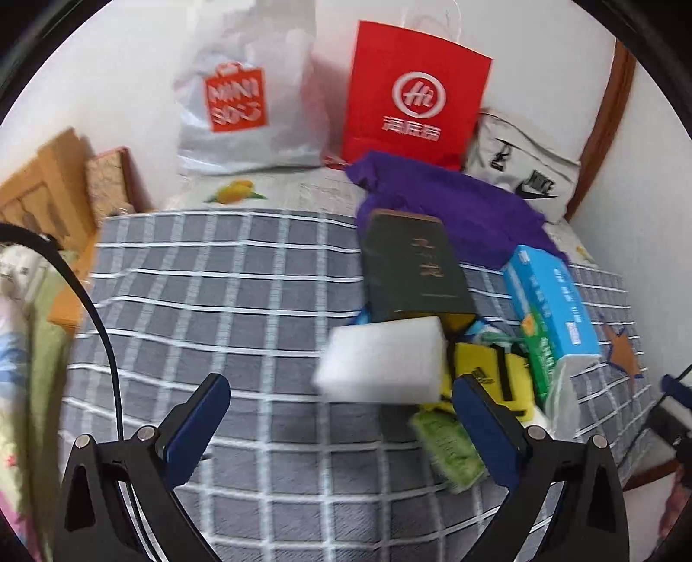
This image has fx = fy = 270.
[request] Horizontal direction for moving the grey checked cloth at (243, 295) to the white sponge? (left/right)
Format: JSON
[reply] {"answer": "right"}
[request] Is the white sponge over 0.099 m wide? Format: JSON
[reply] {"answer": false}
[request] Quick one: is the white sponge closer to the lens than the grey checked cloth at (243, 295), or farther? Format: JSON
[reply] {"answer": "closer"}
